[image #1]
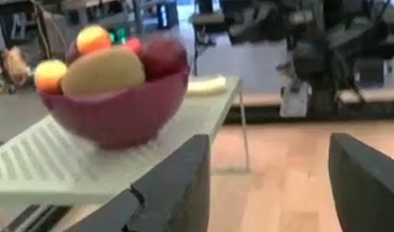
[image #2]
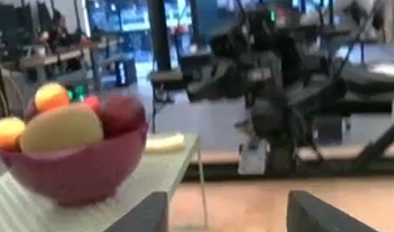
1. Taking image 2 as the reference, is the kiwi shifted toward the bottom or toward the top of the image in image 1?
toward the top
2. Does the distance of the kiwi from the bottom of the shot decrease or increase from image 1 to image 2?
decrease
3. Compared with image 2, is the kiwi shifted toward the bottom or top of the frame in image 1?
top
